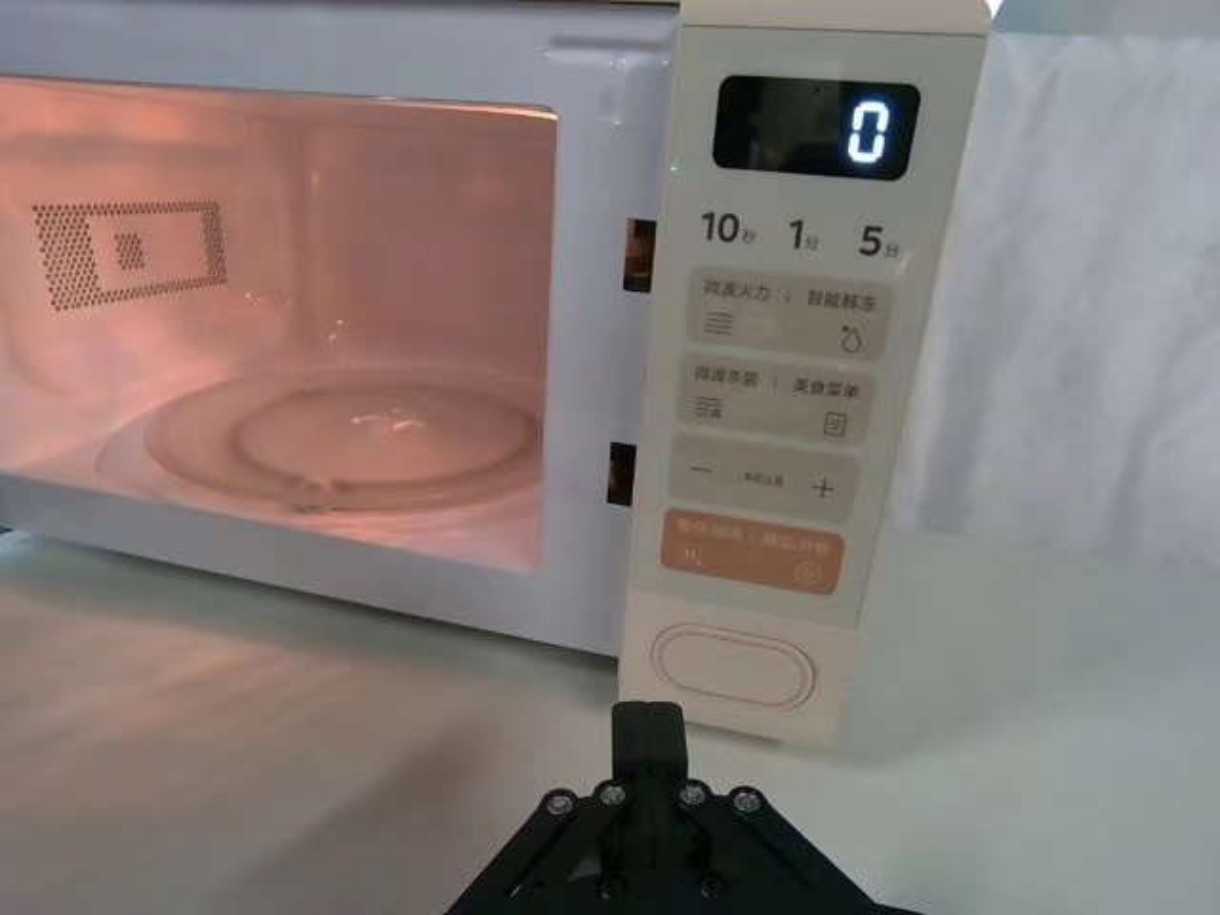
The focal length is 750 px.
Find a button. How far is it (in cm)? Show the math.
Location: (727, 666)
Edge pixels: (652, 650), (815, 681)
Apparent size = sqrt((815 - 652)**2 + (681 - 650)**2) = 166 px
Real size ~ 5.7 cm
Distance from the camera = focal length * real size / apparent size = 750 * 5.7 / 166 = 25.8 cm
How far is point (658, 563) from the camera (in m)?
0.256
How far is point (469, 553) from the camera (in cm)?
31.5
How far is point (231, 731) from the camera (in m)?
0.273
